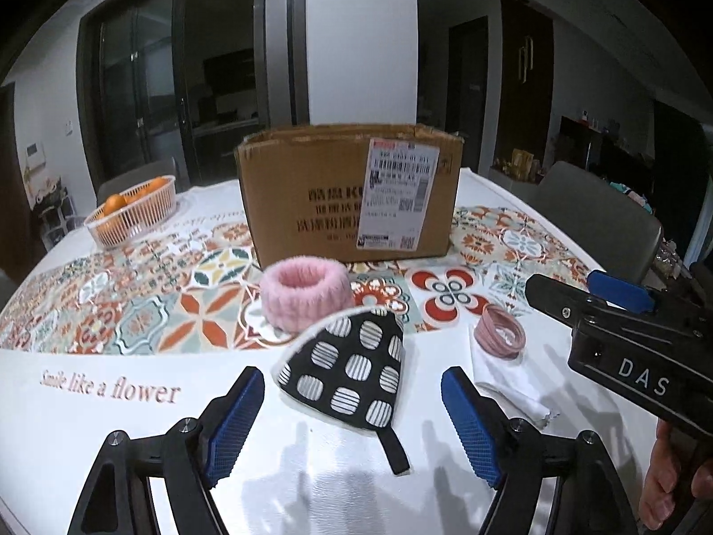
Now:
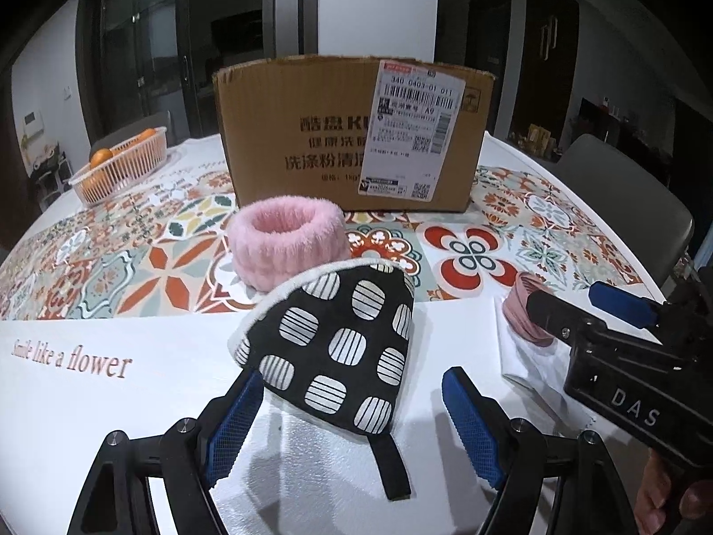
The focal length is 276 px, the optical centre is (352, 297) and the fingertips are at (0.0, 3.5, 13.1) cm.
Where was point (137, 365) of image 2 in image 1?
[186, 392]
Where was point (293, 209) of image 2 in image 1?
[309, 267]
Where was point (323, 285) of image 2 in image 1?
[340, 326]
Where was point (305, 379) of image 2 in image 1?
[331, 390]
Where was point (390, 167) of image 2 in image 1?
[381, 225]
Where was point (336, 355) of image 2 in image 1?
[351, 374]
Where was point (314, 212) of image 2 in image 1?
[325, 270]
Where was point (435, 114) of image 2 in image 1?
[416, 180]
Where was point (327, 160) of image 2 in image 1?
[331, 223]
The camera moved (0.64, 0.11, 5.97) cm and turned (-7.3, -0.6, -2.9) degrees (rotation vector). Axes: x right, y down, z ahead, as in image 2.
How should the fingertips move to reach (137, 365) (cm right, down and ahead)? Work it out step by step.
Match in image 1: (186, 392)
Lens distortion: too large to triangulate
Depth ~ 14.4 cm
Right of the camera ~ -15.0 cm
Down from the camera ~ 4.7 cm
From the fingertips = (right, down, depth) - fingertips = (-15.0, 4.7, 14.4) - (0.0, 3.5, 13.1) = (-15.0, 1.2, 1.3) cm
If I closed now, would that point be between the fingertips? no
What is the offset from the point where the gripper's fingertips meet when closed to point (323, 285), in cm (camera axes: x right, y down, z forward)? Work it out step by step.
Match in image 1: (340, 326)
Lens distortion: small
With the camera's turn undone = (340, 326) rotated by (7.3, 0.6, 2.9) degrees = (342, 290)
Disparity in x = 342 - 323 = 19 px
Pixels from centre = 342 - 352 = -10 px
Depth = (focal length * move right - pixels from centre * move ahead) / disparity = (276 * 0.64 - (-10) * 5.97) / 19 = (176.64 - (-59.7)) / 19 = 236.34 / 19 = 12.4 cm
Right of the camera = (x - centre x) * depth / focal length = (323 - 352) * 12.4 / 276 = -1.3 cm
Down from the camera = (y - centre y) * depth / focal length = (285 - 297) * 12.4 / 276 = -0.5 cm
From the fingertips = (right, down, depth) - fingertips = (-1.3, -0.5, 12.4) - (0.0, 3.5, 13.1) = (-1.3, -4.0, -0.7) cm
If I closed now, would that point be between the fingertips? no
